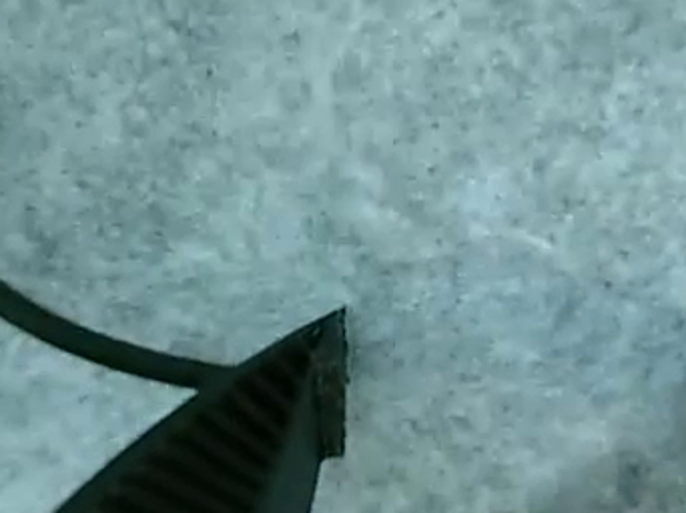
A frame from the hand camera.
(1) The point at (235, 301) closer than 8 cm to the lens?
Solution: no
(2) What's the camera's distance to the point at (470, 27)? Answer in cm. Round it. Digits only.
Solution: 11
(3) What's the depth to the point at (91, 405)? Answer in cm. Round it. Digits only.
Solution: 13
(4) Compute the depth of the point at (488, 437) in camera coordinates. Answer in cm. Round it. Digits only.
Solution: 13
